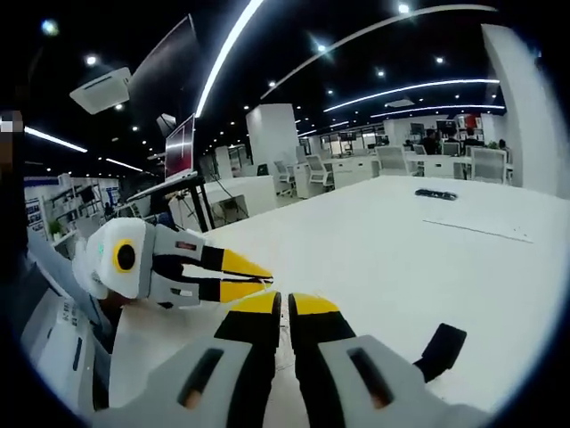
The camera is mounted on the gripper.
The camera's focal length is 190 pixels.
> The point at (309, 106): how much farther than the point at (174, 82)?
Along the optical axis, the point at (309, 106) is offset behind the point at (174, 82) by 15.0 ft.
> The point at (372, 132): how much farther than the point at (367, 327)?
Along the optical axis, the point at (372, 132) is offset behind the point at (367, 327) by 16.3 ft.
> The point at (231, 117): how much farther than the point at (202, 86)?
Along the optical axis, the point at (231, 117) is offset behind the point at (202, 86) by 6.9 ft.
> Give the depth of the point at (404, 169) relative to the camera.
Relative to the camera, the point at (404, 169) sits at a depth of 6.2 ft.
